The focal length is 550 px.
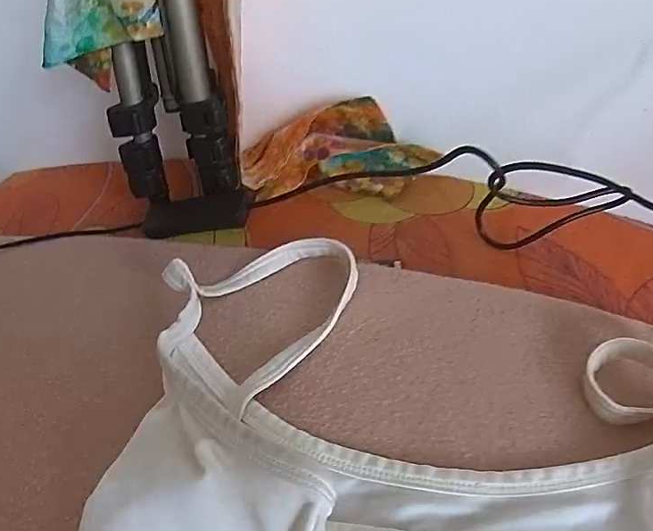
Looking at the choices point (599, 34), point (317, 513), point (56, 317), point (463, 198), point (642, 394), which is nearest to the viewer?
point (317, 513)

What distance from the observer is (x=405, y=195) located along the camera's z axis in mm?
323

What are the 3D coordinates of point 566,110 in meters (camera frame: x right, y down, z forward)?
(0.126, -0.092, 0.274)

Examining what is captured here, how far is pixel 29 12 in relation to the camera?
0.358 meters

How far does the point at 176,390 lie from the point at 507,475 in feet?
0.449

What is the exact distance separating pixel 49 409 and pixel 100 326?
0.175 ft

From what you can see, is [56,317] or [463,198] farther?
[463,198]

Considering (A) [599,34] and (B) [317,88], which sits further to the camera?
(B) [317,88]

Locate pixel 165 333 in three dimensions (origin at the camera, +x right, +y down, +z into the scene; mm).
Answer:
(-70, 27, 230)

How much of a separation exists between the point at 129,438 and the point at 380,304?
127 millimetres

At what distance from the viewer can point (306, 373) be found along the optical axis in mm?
227

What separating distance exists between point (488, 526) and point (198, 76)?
0.260 meters

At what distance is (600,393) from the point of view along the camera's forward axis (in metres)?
0.191

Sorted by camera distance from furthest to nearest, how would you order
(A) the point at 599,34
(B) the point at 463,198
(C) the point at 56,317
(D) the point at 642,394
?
(B) the point at 463,198 > (C) the point at 56,317 > (A) the point at 599,34 > (D) the point at 642,394

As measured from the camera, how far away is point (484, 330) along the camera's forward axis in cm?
23.2

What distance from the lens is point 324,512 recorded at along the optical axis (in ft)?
0.573

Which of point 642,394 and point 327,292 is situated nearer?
point 642,394

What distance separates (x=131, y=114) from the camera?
305 mm

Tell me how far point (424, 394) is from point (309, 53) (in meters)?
0.212

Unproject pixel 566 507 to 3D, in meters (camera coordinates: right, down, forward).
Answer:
(0.084, 0.081, 0.163)

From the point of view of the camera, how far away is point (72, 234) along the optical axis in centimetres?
35.5

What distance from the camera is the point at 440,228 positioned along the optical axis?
0.975 feet

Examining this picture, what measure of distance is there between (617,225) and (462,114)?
0.359 ft
